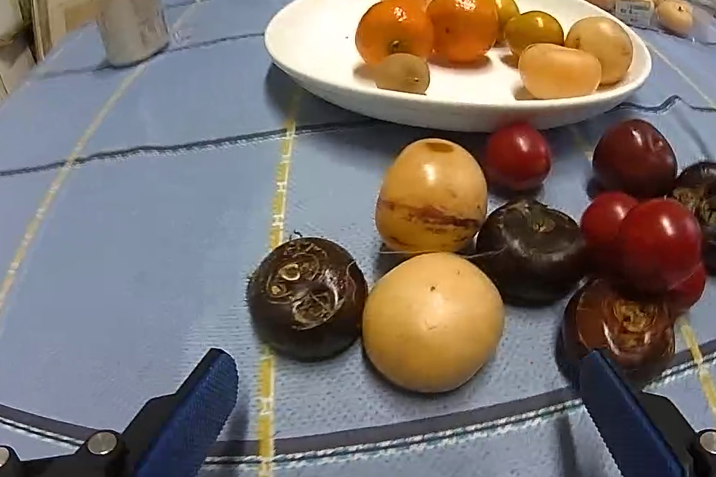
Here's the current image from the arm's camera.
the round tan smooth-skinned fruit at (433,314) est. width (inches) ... 1.7
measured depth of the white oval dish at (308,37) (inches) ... 11.0
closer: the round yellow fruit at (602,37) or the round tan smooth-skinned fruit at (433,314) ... round tan smooth-skinned fruit
